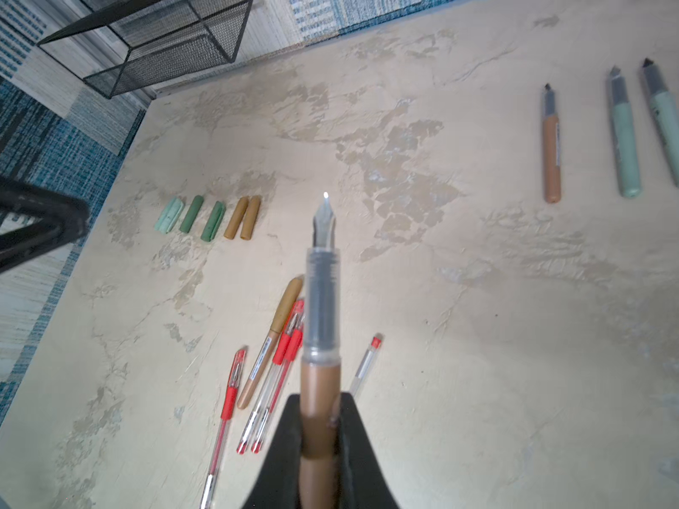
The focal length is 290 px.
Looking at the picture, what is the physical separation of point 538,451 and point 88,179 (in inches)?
32.45

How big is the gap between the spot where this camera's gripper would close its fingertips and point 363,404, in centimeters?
18.4

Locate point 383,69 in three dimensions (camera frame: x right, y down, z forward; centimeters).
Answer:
(5.9, -23.7, 39.5)

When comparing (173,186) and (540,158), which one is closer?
(540,158)

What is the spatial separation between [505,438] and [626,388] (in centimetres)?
8.4

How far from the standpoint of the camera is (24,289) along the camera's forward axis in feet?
1.624

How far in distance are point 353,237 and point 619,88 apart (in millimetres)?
264

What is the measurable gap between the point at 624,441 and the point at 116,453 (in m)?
0.487

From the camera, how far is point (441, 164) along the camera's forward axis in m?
0.314

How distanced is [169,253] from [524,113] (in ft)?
1.583

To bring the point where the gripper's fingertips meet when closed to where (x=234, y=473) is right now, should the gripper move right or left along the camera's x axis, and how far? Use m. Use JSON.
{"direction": "left", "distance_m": 0.096}

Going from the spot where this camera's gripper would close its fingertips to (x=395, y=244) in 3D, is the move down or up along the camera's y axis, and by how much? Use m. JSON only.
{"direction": "up", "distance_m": 0.059}

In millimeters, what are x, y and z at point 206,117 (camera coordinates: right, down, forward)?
(-253, -242, 521)

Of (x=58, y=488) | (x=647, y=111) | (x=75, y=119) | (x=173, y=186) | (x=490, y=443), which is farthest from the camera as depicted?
(x=75, y=119)

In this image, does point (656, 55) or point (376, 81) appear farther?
point (376, 81)

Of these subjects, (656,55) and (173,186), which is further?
(173,186)

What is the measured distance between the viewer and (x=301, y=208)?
1.187ft

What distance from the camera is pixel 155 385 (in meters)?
0.347

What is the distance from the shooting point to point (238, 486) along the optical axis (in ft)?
0.890

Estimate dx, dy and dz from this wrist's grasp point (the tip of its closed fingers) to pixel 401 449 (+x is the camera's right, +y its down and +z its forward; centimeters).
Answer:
(5.7, 9.8, 14.4)

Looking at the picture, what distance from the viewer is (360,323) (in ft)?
0.936

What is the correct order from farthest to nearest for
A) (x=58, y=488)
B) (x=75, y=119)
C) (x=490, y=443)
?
1. (x=75, y=119)
2. (x=58, y=488)
3. (x=490, y=443)

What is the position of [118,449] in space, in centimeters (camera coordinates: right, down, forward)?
(-27.1, 22.3, 33.4)

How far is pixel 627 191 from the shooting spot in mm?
243

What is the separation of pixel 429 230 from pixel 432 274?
4.3 cm

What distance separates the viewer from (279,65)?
19.23 inches

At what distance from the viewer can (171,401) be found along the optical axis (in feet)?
1.084
